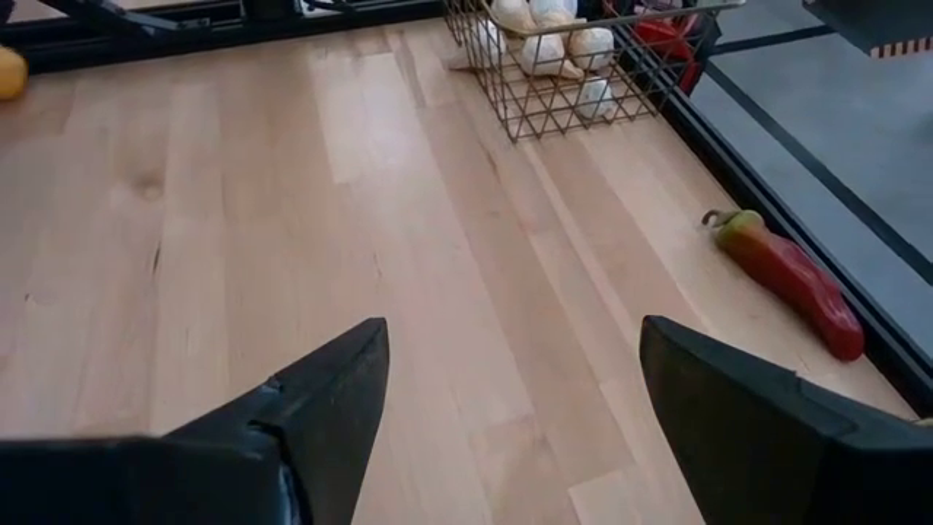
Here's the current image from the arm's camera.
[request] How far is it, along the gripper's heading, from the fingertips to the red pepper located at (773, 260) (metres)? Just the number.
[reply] 0.231
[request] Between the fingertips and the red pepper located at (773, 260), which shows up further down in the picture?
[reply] the fingertips
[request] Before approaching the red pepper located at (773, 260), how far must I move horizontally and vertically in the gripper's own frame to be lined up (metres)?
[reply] right by 0.216, down by 0.065
